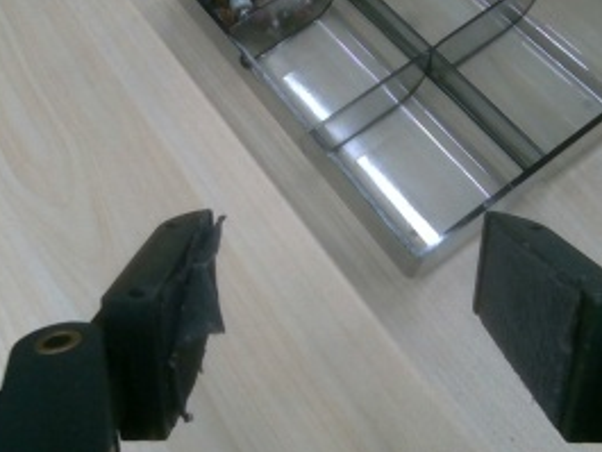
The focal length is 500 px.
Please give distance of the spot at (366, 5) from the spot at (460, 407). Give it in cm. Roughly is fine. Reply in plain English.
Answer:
Straight-line distance, the spot at (366, 5) to the spot at (460, 407): 17 cm.
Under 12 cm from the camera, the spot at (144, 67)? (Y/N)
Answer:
N.
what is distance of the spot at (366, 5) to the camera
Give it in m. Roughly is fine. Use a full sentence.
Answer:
The depth of the spot at (366, 5) is 0.22 m.
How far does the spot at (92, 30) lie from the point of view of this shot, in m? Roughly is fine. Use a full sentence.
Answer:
The spot at (92, 30) lies at roughly 0.23 m from the camera.
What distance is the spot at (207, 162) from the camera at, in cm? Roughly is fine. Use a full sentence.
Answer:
The distance from the camera to the spot at (207, 162) is 21 cm.
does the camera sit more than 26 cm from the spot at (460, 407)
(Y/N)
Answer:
N.
